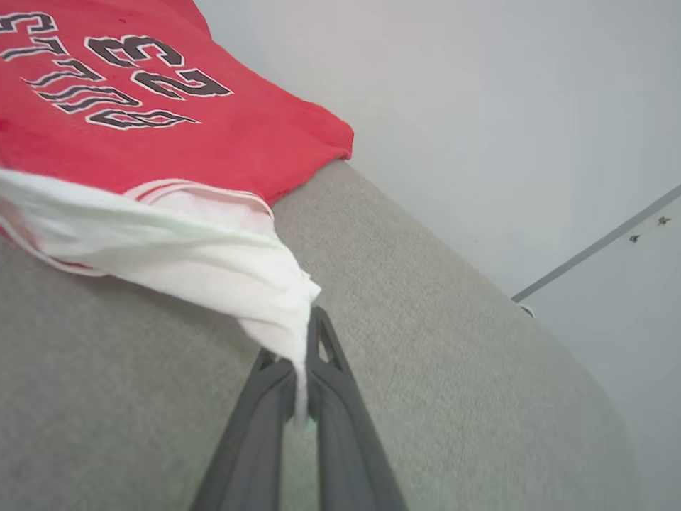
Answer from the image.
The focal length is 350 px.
1. Say the depth of pixel <546, 480>.
9.5 inches.
2. Please tell me the depth of pixel <94, 160> as seen from the camera.
6.6 inches.
3. Compared with pixel <101, 87>, is pixel <44, 304> closer to the camera?
Yes.
4. Pixel <309, 257> and pixel <468, 138>: which of them is farther from the lens?
Pixel <468, 138>.
5. please estimate depth for pixel <406, 205>
21.8 inches.
